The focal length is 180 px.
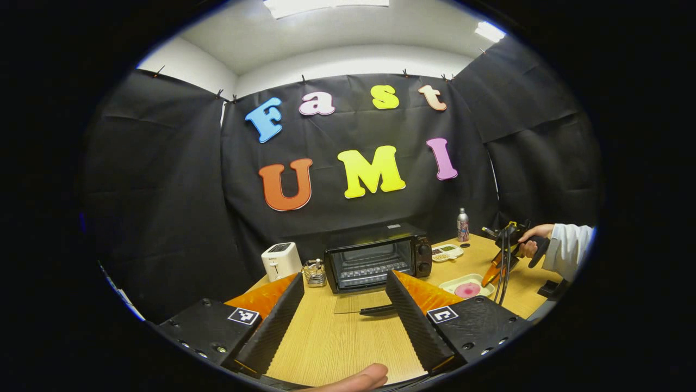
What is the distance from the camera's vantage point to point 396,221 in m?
0.90

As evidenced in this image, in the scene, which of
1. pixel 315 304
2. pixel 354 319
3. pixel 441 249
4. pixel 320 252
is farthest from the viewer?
pixel 320 252

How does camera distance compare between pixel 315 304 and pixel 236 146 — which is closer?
pixel 315 304

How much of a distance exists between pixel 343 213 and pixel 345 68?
1.32 m

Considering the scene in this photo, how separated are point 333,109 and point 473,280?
1194mm

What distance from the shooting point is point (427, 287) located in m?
0.10

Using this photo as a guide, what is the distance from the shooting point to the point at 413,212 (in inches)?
35.13

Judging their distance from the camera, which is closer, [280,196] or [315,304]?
[315,304]

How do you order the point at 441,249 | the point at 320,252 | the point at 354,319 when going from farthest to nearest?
the point at 320,252 > the point at 441,249 > the point at 354,319

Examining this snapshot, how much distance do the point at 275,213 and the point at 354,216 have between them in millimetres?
433

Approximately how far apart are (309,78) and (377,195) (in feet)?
3.79

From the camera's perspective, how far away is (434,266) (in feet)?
1.78

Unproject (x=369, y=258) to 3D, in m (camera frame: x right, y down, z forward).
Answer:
(0.098, 0.276, 0.674)

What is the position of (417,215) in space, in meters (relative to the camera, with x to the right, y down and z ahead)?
(0.392, 0.104, 0.891)

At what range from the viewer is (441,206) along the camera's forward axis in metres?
0.90

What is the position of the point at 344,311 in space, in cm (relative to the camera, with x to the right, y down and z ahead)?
(-0.3, 35.7, 39.2)

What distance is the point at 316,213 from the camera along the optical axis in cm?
90.7

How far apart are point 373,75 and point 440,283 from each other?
57.14 inches

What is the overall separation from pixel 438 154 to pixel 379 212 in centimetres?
53.1

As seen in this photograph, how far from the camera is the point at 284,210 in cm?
90.7

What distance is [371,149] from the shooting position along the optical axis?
0.96 metres

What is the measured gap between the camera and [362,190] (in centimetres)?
92.5

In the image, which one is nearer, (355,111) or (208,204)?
(208,204)
